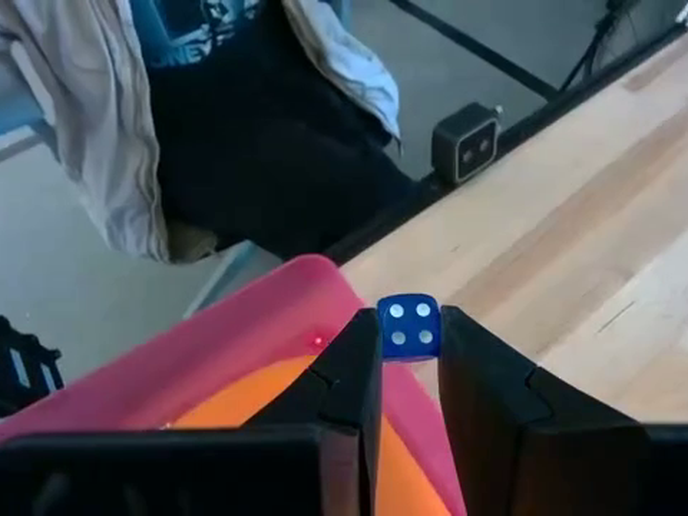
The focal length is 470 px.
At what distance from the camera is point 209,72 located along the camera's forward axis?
2.366 ft

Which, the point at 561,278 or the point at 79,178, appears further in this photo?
the point at 79,178

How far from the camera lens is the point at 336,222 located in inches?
25.72

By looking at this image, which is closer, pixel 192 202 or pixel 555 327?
pixel 555 327

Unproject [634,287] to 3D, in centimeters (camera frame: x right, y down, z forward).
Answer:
(20.1, 2.0, 30.9)

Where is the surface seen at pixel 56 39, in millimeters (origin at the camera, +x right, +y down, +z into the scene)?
(-372, -284, 624)

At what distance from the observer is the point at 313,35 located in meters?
0.766

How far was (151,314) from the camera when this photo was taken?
134.5cm

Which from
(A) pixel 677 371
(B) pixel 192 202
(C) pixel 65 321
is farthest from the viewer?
(C) pixel 65 321

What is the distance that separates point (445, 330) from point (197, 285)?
1358 mm

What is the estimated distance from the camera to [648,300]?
302 millimetres

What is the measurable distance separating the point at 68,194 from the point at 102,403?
1.631 metres

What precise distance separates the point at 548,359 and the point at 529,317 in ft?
0.100

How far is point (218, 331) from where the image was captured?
0.284 metres

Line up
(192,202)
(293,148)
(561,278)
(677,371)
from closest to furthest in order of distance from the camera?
1. (677,371)
2. (561,278)
3. (293,148)
4. (192,202)

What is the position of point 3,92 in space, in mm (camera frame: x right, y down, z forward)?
(-444, -217, 633)

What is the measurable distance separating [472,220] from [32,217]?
66.90 inches

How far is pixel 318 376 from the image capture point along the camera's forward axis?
0.073 metres

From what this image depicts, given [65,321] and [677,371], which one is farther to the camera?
[65,321]

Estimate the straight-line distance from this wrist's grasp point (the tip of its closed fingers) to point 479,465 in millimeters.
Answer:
37

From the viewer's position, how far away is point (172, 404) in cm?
30.3

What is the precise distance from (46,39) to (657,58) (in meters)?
0.721

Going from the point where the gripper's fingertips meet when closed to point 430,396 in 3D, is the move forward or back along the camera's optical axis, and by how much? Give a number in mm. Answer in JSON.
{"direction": "forward", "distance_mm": 179}

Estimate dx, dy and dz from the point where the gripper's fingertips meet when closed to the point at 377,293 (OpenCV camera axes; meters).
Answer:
(0.007, 0.007, 0.226)

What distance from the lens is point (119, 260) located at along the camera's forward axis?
4.808ft

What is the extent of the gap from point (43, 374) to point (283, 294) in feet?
1.163

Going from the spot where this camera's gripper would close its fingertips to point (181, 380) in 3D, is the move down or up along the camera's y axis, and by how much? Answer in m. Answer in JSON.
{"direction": "down", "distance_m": 0.059}
